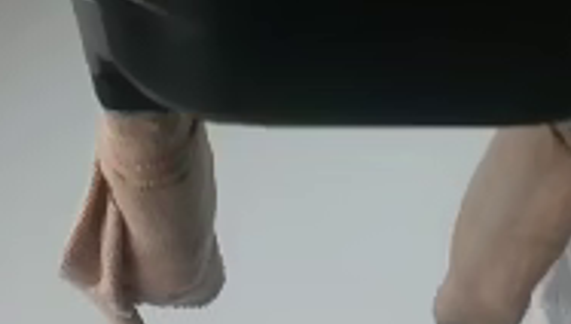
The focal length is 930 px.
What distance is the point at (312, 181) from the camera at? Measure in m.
1.31
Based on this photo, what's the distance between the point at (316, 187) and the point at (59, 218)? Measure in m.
0.36
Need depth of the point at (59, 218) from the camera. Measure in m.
1.29
